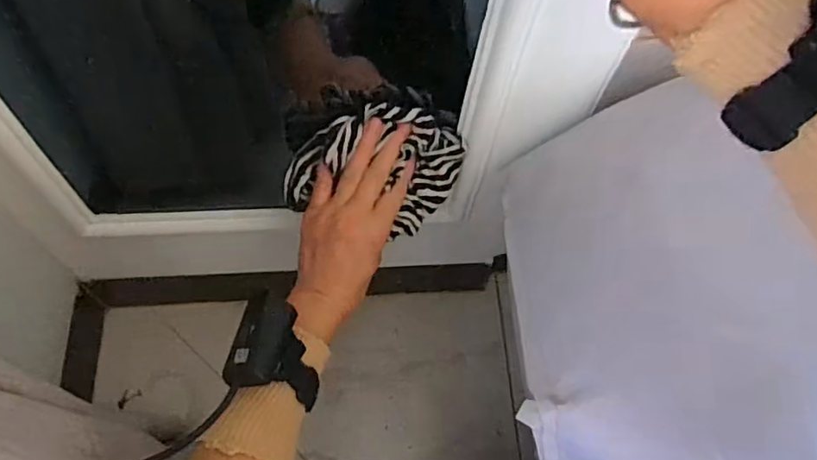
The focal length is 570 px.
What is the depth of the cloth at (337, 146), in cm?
47.6
